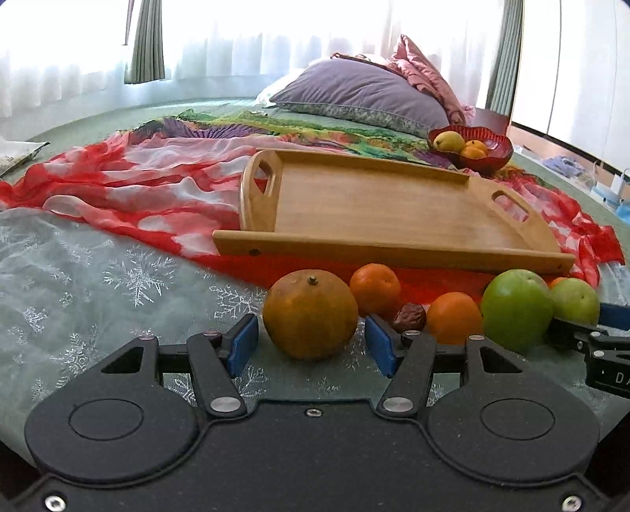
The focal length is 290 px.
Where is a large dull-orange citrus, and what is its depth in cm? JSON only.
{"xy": [310, 314], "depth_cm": 13.5}
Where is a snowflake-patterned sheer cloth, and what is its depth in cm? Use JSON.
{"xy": [99, 284], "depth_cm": 17.0}
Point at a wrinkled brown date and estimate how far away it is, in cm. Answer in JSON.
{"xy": [410, 316], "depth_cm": 16.3}
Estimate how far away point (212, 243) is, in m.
0.21
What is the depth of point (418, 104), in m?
0.88
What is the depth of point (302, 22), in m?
1.28
